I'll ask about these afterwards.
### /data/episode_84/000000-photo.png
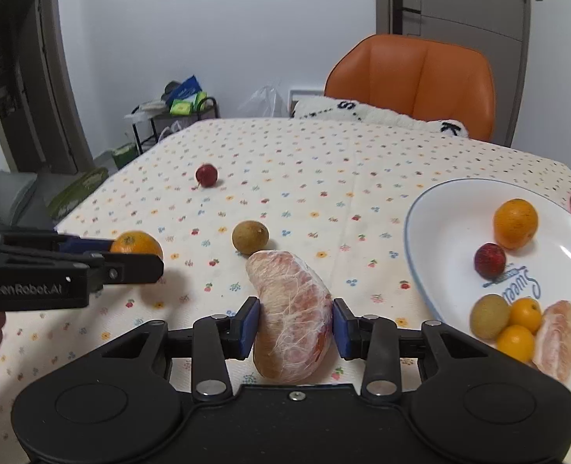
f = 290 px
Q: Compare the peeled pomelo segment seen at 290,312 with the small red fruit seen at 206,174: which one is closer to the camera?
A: The peeled pomelo segment
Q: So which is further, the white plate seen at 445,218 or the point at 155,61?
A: The point at 155,61
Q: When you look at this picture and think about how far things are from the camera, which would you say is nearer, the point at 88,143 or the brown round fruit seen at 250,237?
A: The brown round fruit seen at 250,237
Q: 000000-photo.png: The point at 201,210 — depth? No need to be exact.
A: 27cm
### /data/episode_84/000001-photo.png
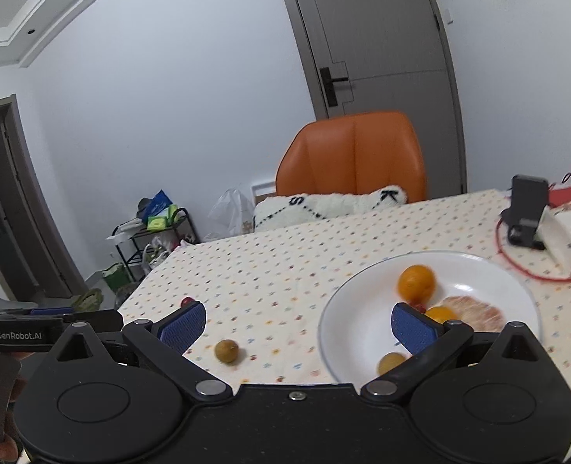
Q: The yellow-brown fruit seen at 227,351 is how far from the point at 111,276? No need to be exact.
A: 208cm
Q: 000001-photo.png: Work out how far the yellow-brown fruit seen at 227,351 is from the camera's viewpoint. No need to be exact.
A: 29cm
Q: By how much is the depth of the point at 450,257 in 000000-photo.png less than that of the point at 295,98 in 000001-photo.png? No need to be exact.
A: 139cm
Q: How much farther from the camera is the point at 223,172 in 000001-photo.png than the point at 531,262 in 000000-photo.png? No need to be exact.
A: 167cm
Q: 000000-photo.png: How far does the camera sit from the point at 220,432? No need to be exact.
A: 4cm
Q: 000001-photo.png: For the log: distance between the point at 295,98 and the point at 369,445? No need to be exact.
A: 175cm
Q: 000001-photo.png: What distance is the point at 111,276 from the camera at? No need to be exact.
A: 192cm
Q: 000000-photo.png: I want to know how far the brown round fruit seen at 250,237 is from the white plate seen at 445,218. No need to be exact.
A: 15cm
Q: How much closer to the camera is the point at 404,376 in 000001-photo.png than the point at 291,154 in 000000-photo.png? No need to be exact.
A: 30cm
